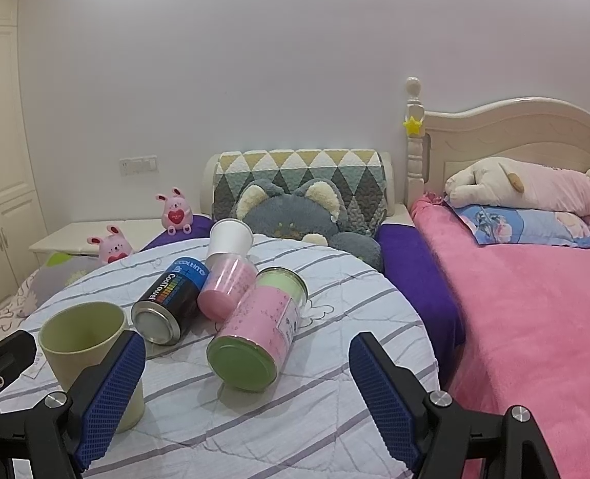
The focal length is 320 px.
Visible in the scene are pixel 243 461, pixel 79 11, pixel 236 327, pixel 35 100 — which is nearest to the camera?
pixel 243 461

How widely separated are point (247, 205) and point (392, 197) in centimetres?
52.0

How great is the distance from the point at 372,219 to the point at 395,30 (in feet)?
2.491

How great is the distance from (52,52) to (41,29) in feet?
0.763

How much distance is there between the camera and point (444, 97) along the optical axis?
3.527 feet

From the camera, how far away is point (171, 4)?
3.397ft

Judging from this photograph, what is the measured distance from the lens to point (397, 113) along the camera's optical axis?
1135mm

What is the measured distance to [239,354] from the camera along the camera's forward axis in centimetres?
24.1

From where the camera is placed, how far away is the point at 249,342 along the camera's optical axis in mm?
239

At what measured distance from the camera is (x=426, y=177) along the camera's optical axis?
1.198 metres

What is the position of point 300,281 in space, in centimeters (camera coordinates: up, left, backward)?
(-4.6, -0.6, -34.3)

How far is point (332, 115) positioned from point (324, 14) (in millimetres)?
427

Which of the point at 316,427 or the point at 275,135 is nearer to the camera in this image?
the point at 316,427

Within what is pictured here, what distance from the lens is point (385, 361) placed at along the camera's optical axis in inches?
3.75

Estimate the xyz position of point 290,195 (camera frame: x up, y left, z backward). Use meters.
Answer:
(0.147, 0.014, -1.049)

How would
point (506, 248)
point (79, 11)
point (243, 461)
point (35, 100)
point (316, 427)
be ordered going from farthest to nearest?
1. point (35, 100)
2. point (79, 11)
3. point (506, 248)
4. point (316, 427)
5. point (243, 461)

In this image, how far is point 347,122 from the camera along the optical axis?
3.885 ft

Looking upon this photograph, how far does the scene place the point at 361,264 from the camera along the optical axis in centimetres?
48.9

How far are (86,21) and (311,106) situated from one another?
127.0 centimetres

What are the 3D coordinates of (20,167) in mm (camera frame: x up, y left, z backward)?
(489, 1689, -1388)

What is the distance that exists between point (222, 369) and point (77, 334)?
13.3 cm

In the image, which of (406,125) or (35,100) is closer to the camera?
(406,125)

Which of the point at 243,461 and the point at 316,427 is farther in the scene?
the point at 316,427
